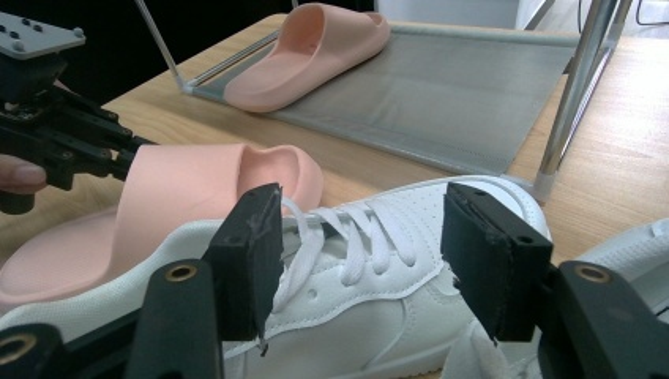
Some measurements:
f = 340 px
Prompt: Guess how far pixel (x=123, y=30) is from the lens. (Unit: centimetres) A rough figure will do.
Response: 112cm

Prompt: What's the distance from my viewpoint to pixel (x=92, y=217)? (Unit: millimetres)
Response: 324mm

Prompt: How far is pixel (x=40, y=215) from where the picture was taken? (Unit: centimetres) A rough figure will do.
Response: 35cm

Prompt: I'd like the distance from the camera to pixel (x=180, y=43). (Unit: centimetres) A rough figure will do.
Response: 119cm

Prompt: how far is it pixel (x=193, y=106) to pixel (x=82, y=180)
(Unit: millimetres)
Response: 160mm

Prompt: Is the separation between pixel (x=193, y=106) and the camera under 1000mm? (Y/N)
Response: Y

